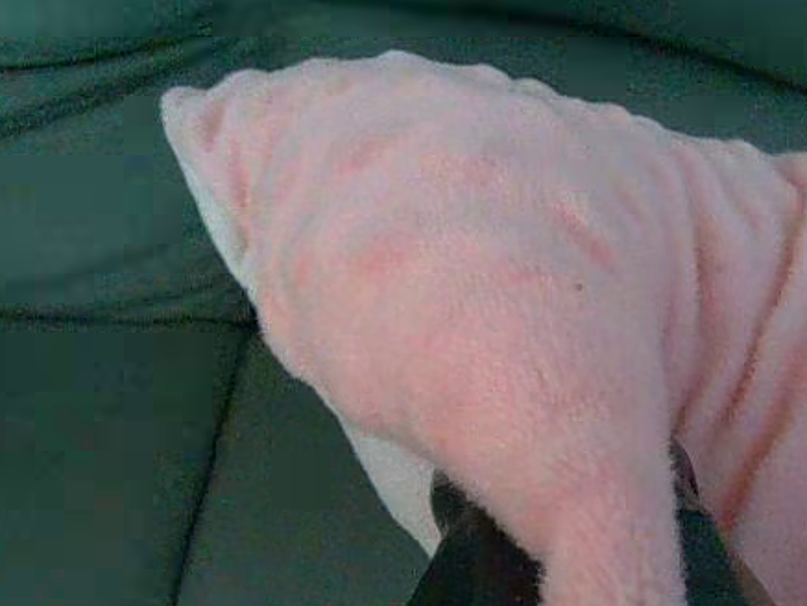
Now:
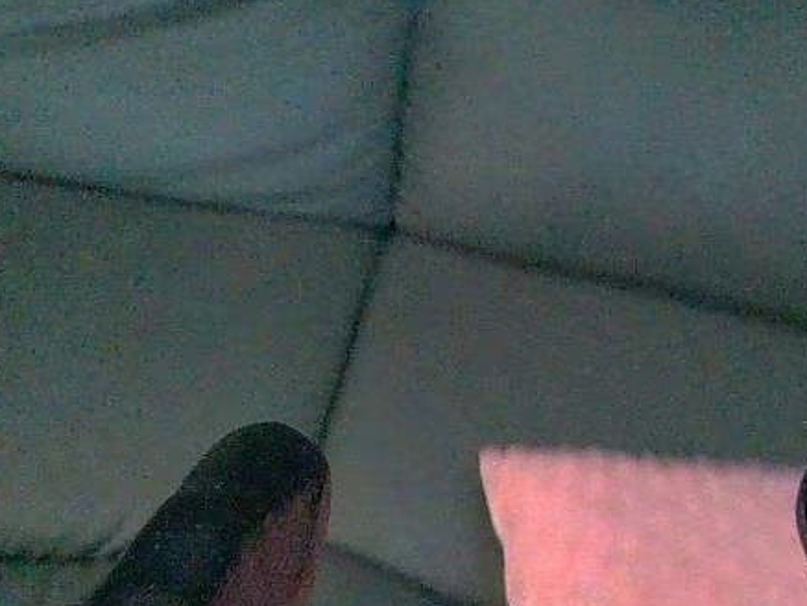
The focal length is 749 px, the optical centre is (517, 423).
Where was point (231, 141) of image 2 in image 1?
[88, 248]
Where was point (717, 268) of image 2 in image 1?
hidden
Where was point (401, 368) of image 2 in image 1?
[276, 472]
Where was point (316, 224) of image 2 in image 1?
[187, 324]
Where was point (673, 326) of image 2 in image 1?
hidden
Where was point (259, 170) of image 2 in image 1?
[121, 275]
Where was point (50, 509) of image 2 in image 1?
out of view
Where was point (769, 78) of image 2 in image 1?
hidden
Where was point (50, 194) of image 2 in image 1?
out of view
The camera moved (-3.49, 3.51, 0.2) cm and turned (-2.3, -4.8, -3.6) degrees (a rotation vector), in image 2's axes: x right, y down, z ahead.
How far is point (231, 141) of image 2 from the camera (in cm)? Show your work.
Match in image 1: (88, 248)
Lens distortion: small
Without the rotation = (88, 248) rotated by (2.3, 4.8, 3.6) degrees = (176, 200)
Shift in y = 200 - 141 = 59 px
Pixels from centre = 200 - 423 = -223 px
Depth = (focal length * move down - pixels from centre * move ahead) / shift = (749 * 3.51 - (-223) * 0.2) / 59 = (2628.99 - (-44.6)) / 59 = 2673.59 / 59 = 45.3 cm
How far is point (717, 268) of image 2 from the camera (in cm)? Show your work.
Match in image 1: hidden, so can't triangulate
Depth by eye ~ 51.2 cm
